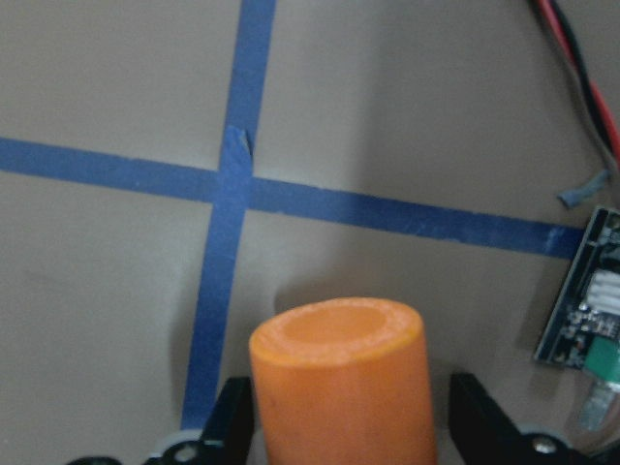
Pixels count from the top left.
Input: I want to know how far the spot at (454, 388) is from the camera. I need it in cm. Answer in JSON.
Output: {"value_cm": 13.6}
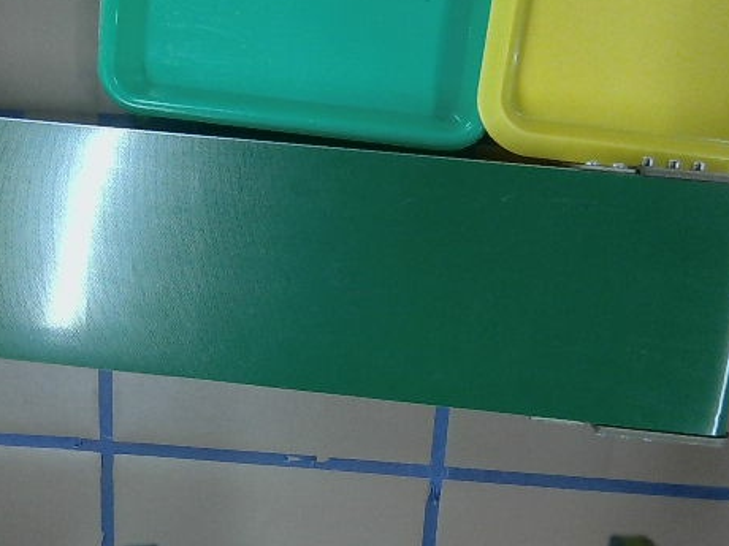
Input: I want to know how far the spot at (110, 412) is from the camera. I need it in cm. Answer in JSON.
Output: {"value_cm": 53.3}
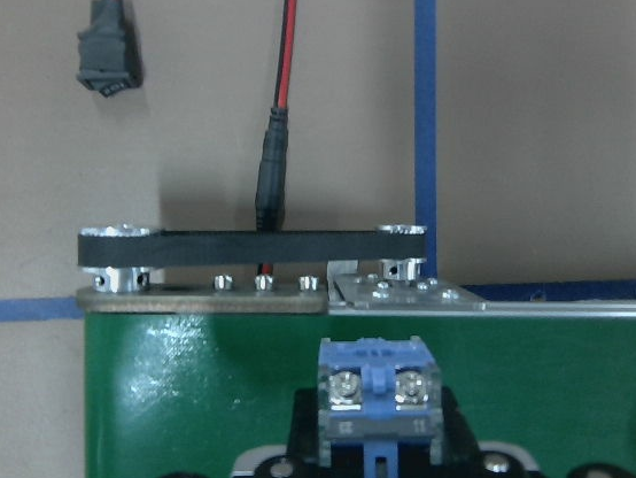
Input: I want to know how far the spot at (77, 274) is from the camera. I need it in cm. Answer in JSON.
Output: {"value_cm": 23.9}
